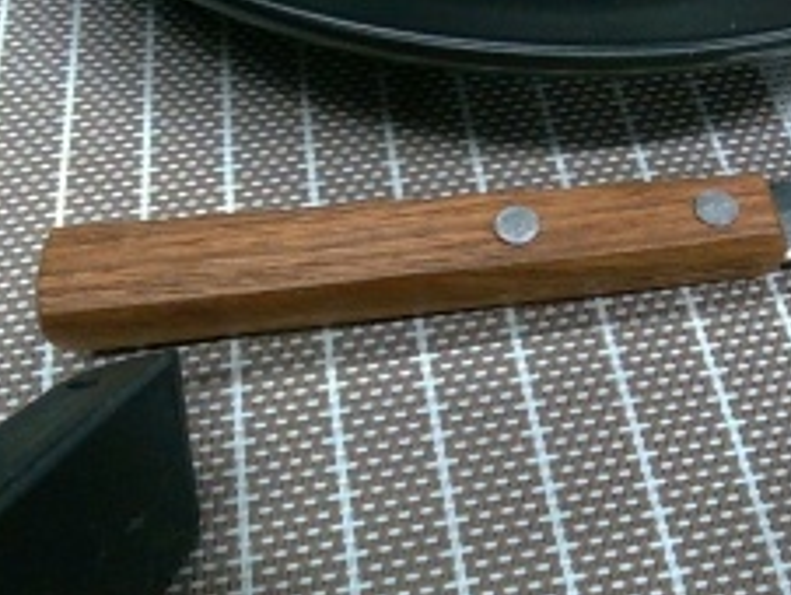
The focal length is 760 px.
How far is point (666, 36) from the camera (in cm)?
10.4
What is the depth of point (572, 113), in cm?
12.5
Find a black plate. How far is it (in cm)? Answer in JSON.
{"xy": [484, 1], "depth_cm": 11.2}
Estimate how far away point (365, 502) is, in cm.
9.7
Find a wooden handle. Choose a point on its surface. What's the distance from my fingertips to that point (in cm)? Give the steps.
Where the fingertips would meet: pixel (558, 411), depth ~ 11.4 cm
Wooden handle: pixel (187, 281), depth ~ 9.7 cm
Forward = object depth - fingertip depth = 9.7 - 11.4 = -1.7 cm
Right of the fingertips ~ -4.9 cm
Down from the fingertips ~ -1.8 cm
Straight-line distance = sqrt(forward**2 + right**2 + down**2) = sqrt((-1.7)**2 + (-4.9)**2 + (-1.8)**2) = 5.5 cm
